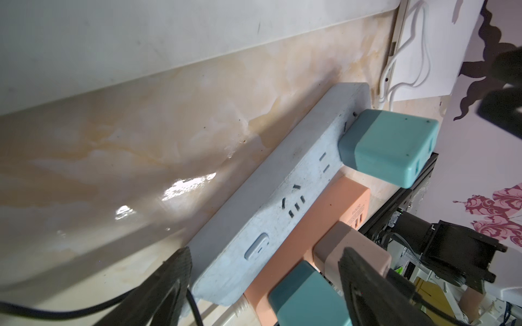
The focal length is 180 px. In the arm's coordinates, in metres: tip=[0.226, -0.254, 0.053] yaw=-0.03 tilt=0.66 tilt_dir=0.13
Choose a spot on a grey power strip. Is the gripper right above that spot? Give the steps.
Grey power strip: pixel (276, 203)
Spot straight below the gripper: (246, 241)
Gap right in the picture ≈ 0.023 m
Gap up in the picture ≈ 0.016 m
Picture right, in the arm's axes = (cos(yaw), sin(yaw)) = (cos(-0.03), sin(-0.03)) = (1.000, -0.030)
Picture up, in the arm's axes = (-sin(yaw), cos(yaw)) = (0.030, 1.000)
Move = gap right * picture right + gap up * picture up = 0.023 * (1.000, -0.030) + 0.016 * (0.030, 1.000) = (0.023, 0.015) m
Goal = tip + move = (0.226, -0.254) + (0.023, 0.015) = (0.249, -0.239) m
Length of the move = sqrt(0.023^2 + 0.015^2) = 0.027 m
Lined up (within 0.02 m)? 0.027 >= 0.02, so no
